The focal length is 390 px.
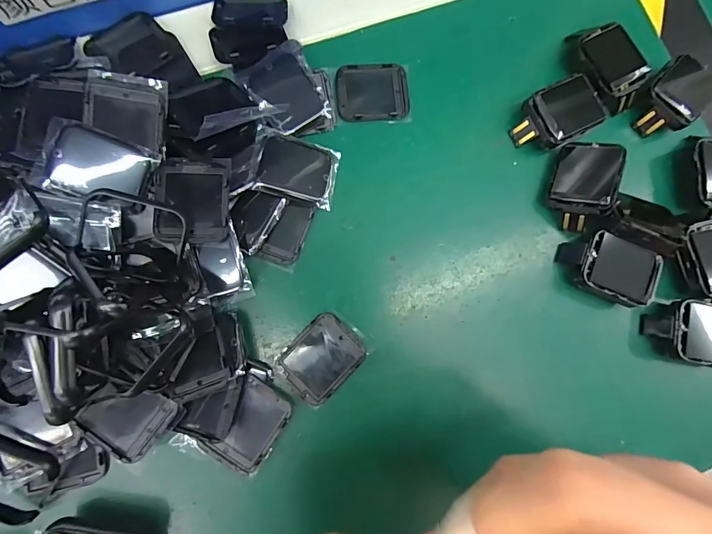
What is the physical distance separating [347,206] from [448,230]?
0.190ft

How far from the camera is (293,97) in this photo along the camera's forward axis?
0.675 feet

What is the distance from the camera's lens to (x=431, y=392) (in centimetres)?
20.2

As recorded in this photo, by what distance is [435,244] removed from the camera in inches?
8.44

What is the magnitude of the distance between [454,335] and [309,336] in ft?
0.252

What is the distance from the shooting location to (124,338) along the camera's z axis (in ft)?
0.606

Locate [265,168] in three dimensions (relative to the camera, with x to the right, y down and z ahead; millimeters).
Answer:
(-46, -50, 198)

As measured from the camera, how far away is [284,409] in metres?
0.190

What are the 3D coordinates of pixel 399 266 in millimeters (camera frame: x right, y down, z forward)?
(23, 0, 211)

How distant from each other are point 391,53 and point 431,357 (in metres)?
0.173

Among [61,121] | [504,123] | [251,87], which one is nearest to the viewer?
[61,121]

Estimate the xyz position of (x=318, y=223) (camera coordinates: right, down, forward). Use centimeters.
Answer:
(-2.0, -2.3, 20.6)

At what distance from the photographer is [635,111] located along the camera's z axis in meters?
0.229

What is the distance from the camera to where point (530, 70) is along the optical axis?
0.232 m

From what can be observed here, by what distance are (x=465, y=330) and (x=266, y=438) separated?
0.115 metres

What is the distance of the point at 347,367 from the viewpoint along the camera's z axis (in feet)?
0.654

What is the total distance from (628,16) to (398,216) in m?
0.191

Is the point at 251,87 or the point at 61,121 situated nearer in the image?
the point at 61,121

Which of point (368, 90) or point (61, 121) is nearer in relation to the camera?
point (61, 121)

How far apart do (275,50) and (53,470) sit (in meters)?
0.222

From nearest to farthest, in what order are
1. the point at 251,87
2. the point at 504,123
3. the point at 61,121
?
the point at 61,121 → the point at 251,87 → the point at 504,123

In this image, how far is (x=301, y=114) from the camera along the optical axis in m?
0.207

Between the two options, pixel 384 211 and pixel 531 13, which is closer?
pixel 384 211
